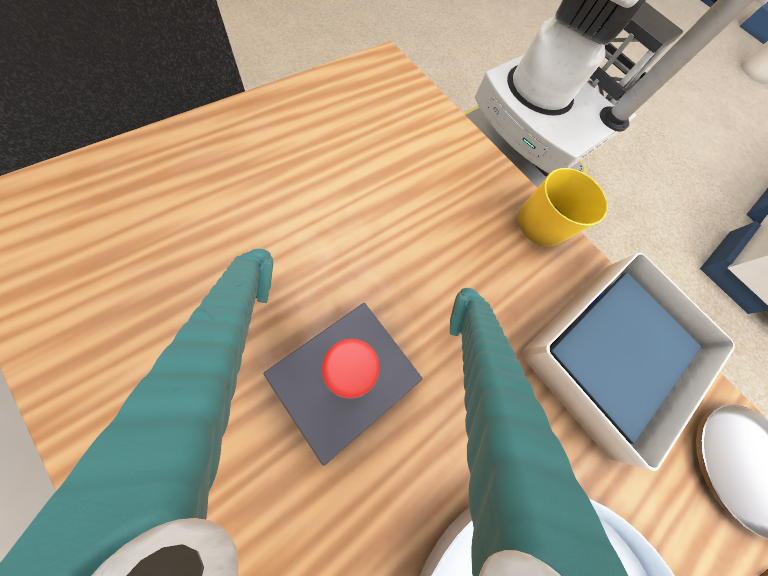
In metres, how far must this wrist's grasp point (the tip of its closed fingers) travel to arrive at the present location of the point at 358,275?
0.07

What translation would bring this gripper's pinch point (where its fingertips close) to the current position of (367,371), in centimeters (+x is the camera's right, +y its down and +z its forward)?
(1.1, 4.3, -14.8)

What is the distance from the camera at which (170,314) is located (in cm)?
31.5

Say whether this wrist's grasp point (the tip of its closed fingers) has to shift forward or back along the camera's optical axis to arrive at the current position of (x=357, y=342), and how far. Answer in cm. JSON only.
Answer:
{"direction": "back", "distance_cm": 14.3}

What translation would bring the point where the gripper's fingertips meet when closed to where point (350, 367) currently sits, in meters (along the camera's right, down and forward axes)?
(0.002, 0.041, -0.149)

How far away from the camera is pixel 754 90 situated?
215.0 cm

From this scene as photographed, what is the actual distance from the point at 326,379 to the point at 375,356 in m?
0.03

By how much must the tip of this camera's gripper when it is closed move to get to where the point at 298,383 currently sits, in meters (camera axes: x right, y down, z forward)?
(-0.060, 0.087, -0.037)

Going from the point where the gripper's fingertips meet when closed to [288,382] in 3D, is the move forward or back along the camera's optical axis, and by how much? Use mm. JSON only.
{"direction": "back", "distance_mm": 38}

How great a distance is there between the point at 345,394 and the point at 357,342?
2.8cm

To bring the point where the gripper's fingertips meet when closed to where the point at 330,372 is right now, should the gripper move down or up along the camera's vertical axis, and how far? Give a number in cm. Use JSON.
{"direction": "down", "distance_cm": 4.3}

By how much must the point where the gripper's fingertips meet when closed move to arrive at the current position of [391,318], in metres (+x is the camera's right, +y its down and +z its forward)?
(0.029, 0.036, 0.049)

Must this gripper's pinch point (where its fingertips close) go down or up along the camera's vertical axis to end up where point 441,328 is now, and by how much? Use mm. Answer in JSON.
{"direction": "down", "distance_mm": 49}

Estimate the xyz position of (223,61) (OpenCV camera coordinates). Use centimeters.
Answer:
(-27.6, -39.0, 48.5)

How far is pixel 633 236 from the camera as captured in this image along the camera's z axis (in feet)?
4.82

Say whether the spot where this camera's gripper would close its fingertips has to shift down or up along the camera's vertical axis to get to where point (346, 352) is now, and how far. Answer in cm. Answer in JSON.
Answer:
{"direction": "down", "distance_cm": 3.3}

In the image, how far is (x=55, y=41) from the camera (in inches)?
13.99

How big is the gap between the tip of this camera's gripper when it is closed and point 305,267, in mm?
100

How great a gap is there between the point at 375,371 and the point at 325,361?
2.8 cm

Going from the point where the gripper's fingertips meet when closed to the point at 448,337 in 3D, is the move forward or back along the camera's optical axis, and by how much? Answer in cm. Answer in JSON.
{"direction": "forward", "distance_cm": 5.2}
